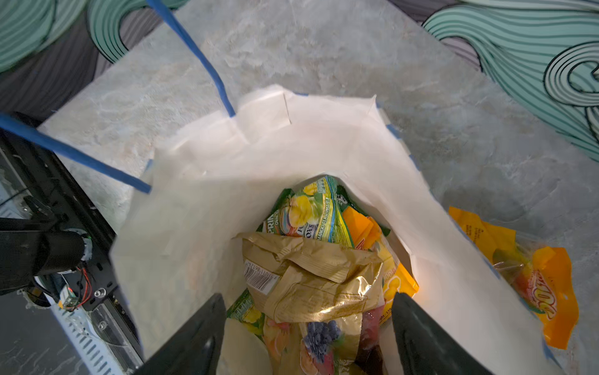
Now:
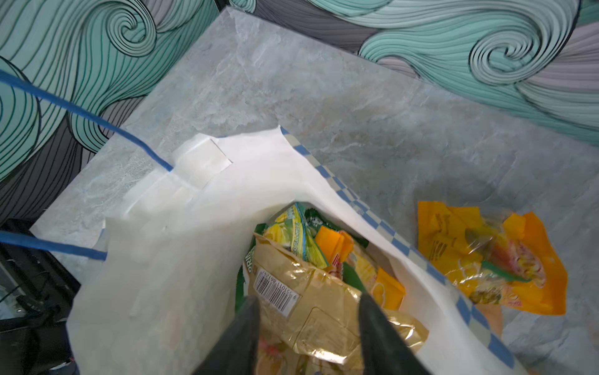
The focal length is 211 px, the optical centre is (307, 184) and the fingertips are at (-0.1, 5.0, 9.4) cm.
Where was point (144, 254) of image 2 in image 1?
[181, 195]
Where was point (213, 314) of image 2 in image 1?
[227, 263]
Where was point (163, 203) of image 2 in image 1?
[212, 147]
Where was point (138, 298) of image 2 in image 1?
[173, 238]
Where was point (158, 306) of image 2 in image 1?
[187, 248]
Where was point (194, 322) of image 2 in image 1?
[212, 268]
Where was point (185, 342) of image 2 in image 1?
[203, 286]
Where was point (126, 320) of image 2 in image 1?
[159, 258]
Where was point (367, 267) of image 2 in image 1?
[388, 259]
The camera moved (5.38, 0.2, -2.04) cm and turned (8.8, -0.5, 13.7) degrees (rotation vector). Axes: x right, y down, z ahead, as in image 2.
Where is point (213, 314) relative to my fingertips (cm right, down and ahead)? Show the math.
Same point in image 1: (227, 263)
Lens distortion: small
Corrected for the turn = (227, 263) rotated by (-8.8, 0.5, -13.7) degrees = (249, 320)
Disparity in x = 249 − 213 = 36 px
Pixels from centre = 249 − 307 = -58 px
Depth = (focal length × move right − pixels from centre × move ahead) / disparity = (211 × 5.38 − (-58) × (-2.04)) / 36 = (1135.18 − 118.32) / 36 = 1016.86 / 36 = 28.2 cm
Right of the camera ≈ -12.7 cm
Down from the camera ≈ 16.3 cm
From the fingertips = (right, down, depth) − fingertips = (-12.7, 16.3, 28.2) − (-0.1, 5.0, 9.4) = (-12.6, 11.3, 18.8) cm
Between the fingers? no
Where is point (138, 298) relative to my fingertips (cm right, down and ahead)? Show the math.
Same point in image 1: (173, 238)
Lens distortion: small
Corrected for the turn = (173, 238) rotated by (-8.8, 0.5, -13.7) degrees = (188, 306)
Disparity in x = 188 − 138 = 50 px
Pixels from centre = 188 − 307 = -119 px
Depth = (focal length × move right − pixels from centre × move ahead) / disparity = (211 × 5.38 − (-119) × (-2.04)) / 50 = (1135.18 − 242.76) / 50 = 892.42 / 50 = 17.8 cm
Right of the camera ≈ -14.3 cm
Down from the camera ≈ 9.0 cm
From the fingertips = (right, down, depth) − fingertips = (-14.3, 9.0, 17.8) − (-0.1, 5.0, 9.4) = (-14.2, 4.0, 8.4) cm
Between the fingers? no
